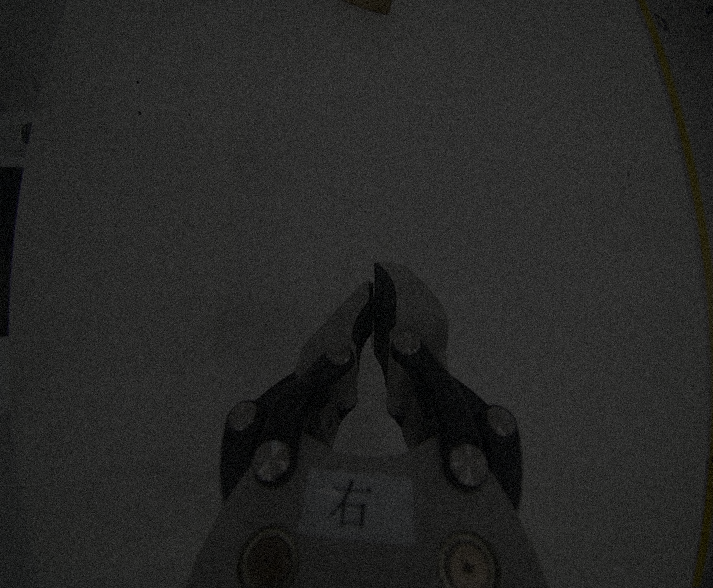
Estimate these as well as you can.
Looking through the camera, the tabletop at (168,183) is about 17.3 centimeters away.
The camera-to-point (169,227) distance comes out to 17.0 centimeters.
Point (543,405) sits 18.7 centimeters from the camera.
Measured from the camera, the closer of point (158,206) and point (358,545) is point (358,545).
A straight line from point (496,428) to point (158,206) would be 21.7 centimeters long.
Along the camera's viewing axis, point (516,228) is 19.9 centimeters out.
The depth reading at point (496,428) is 6.7 centimeters.
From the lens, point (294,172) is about 18.3 centimeters away.
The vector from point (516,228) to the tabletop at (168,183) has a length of 25.1 centimeters.
